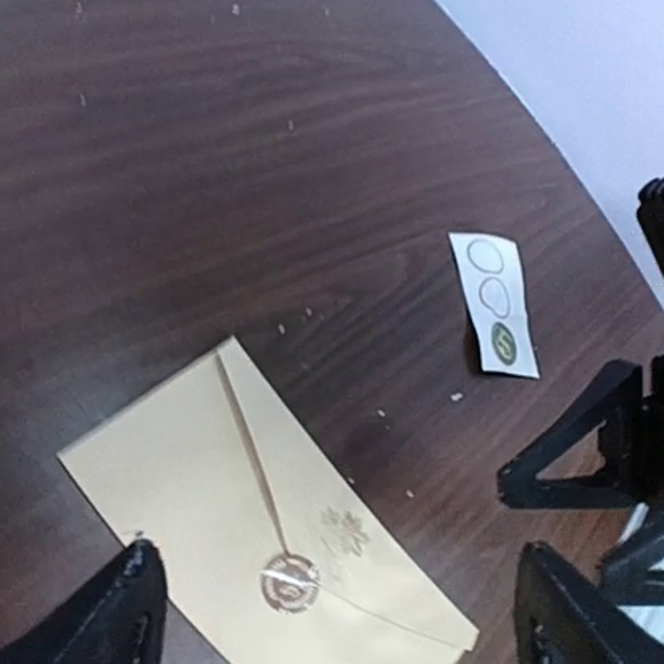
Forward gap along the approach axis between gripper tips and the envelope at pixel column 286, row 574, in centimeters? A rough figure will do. Roughly 10 cm.
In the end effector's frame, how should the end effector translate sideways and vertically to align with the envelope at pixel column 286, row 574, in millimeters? Shift 26 mm left and 134 mm down.
